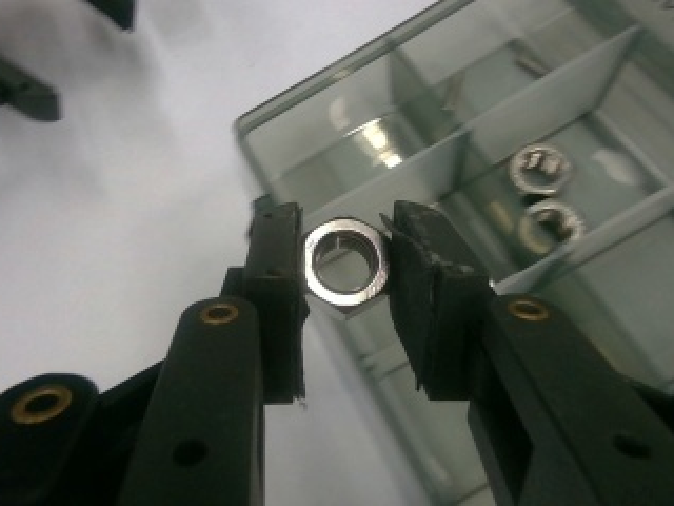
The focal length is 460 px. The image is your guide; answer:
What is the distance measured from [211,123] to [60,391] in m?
0.180

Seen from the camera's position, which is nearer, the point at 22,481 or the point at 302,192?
the point at 22,481

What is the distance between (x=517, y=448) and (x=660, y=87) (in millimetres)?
151

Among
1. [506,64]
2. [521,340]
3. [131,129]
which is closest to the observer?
[521,340]

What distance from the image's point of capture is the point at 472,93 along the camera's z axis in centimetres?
19.8

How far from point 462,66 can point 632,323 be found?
0.122 meters

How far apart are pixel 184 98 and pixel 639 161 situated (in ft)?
0.660

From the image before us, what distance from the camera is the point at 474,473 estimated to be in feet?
0.500

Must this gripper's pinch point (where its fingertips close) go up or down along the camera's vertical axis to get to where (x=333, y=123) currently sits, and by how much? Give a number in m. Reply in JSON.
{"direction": "up", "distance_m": 0.060}

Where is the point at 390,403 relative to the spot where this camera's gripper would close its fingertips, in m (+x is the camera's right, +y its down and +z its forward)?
(0.016, 0.047, 0.051)

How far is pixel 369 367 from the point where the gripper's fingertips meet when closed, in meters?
0.066

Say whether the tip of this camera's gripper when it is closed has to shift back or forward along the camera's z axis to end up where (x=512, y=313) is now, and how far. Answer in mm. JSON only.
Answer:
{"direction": "back", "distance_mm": 38}

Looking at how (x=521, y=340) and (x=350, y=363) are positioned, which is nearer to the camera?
(x=521, y=340)

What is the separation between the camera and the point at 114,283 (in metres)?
0.199

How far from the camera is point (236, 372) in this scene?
0.201 ft

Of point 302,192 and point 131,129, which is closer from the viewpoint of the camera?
point 302,192

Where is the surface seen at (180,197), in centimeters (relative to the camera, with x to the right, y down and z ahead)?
(-7.2, -2.6, 20.8)

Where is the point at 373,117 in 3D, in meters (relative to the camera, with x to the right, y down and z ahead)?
(0.016, -0.059, 0.199)

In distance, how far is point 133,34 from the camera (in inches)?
9.80

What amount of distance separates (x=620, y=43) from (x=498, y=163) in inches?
2.07

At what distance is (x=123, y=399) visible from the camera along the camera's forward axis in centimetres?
6.5

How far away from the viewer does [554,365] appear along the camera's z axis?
0.063 meters

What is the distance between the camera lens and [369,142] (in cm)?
19.8

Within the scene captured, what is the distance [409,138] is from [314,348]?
9.6cm

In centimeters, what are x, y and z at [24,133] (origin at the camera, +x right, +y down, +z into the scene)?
(-17.1, -6.5, 24.0)

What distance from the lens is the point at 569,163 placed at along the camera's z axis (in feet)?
0.572

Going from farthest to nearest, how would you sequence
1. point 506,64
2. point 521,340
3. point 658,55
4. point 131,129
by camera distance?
point 131,129 → point 506,64 → point 658,55 → point 521,340
